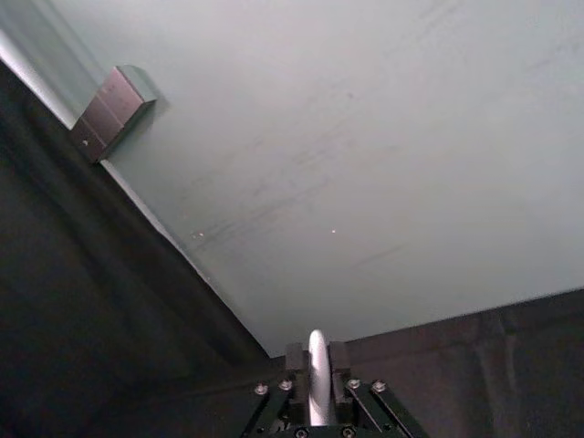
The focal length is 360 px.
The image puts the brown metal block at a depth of 73.6 centimetres.
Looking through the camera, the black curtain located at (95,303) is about 85.3 centimetres away.
